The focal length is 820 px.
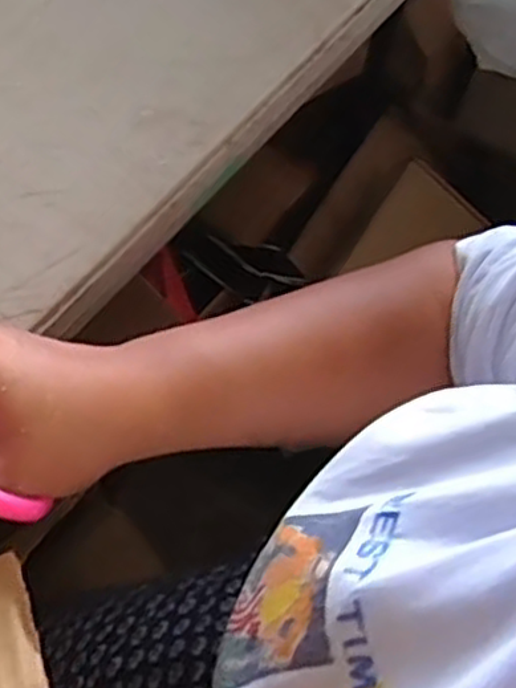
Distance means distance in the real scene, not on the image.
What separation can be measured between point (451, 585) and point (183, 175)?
0.28 meters

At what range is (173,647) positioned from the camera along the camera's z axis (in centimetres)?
51.4

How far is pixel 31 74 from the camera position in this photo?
465mm

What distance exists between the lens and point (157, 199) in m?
0.45

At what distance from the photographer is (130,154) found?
44.9 centimetres

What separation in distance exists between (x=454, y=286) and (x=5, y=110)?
10.49 inches

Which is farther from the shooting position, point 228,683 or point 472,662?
point 228,683

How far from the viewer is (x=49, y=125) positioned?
0.45 meters

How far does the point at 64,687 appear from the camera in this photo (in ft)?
1.75

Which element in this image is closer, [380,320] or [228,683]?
[228,683]

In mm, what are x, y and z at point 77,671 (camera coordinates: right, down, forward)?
(-112, 199, 536)

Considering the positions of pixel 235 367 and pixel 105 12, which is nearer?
pixel 235 367

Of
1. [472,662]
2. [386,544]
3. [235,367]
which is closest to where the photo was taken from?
[472,662]

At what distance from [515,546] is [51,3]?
1.371 feet

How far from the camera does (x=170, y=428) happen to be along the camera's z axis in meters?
0.34

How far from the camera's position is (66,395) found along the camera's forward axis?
318mm

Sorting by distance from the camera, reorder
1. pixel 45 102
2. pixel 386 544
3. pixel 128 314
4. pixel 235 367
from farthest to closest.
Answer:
pixel 128 314 → pixel 45 102 → pixel 235 367 → pixel 386 544

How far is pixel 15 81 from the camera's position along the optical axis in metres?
0.46

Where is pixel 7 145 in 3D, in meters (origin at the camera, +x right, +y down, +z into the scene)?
(-0.141, -0.111, 0.445)

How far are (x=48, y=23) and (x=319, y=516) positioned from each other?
344mm

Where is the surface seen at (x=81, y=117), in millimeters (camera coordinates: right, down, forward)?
(-101, -130, 455)

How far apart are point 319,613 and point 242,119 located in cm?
29.5

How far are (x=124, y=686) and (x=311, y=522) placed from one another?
0.26 metres
